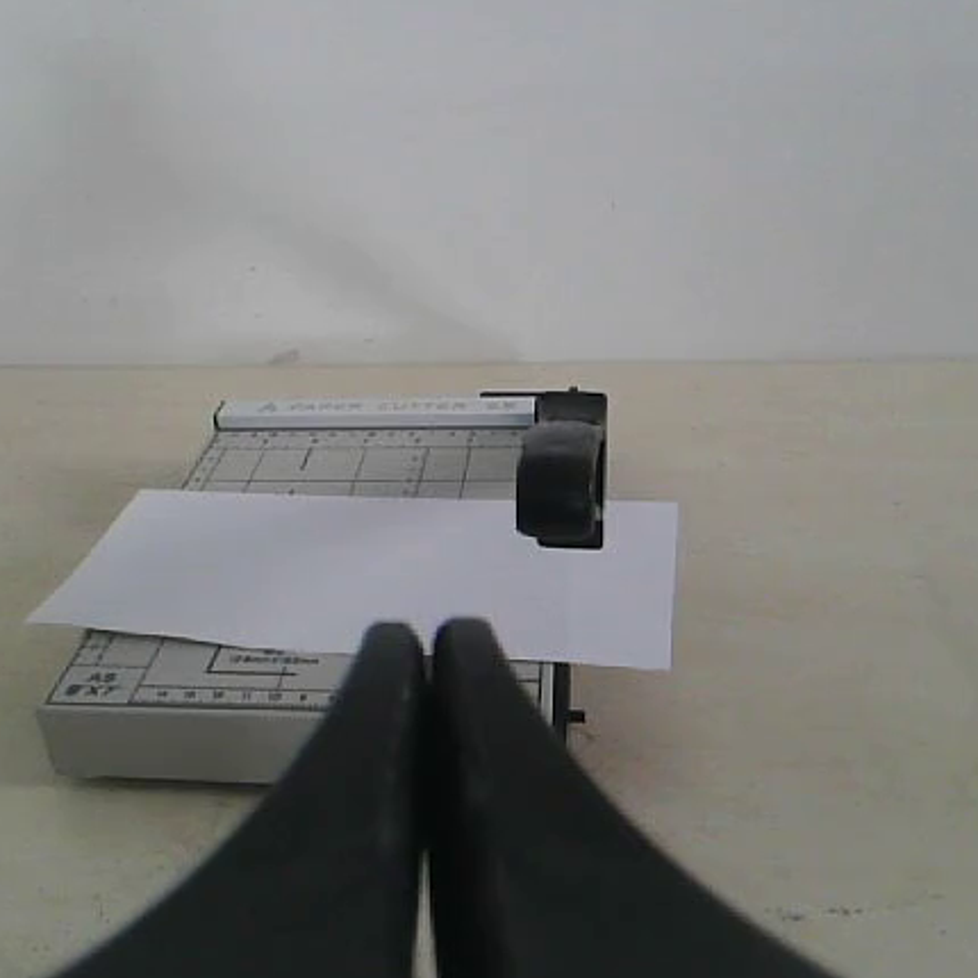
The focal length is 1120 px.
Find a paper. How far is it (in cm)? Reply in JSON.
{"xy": [258, 572], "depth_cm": 45.4}
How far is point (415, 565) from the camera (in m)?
0.45
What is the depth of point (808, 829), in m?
0.37
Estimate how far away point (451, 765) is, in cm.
9.1
